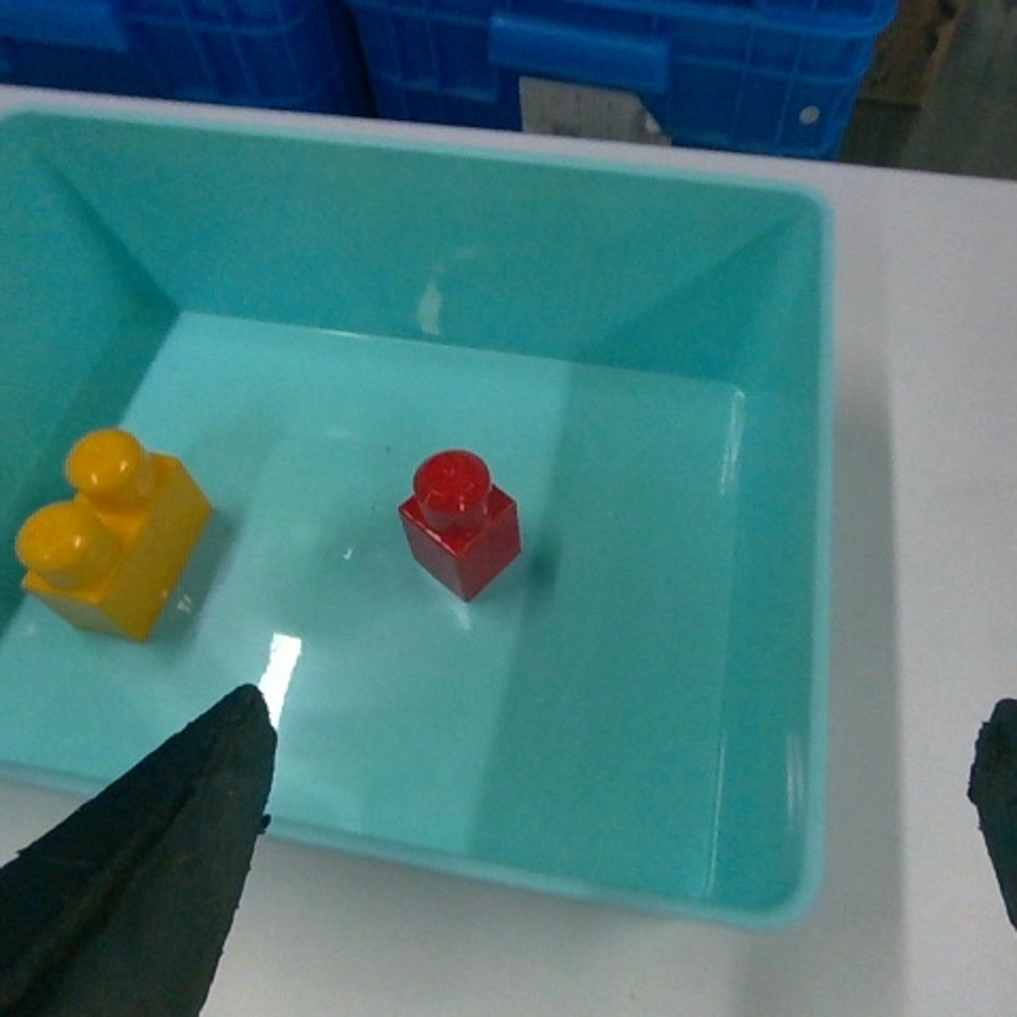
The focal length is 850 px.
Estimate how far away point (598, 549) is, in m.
0.33
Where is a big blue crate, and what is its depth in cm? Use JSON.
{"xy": [729, 75], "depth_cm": 47.6}
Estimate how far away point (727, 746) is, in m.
0.29
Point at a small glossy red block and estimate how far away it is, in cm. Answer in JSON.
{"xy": [460, 524], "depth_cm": 28.4}
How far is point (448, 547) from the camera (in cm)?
28.9
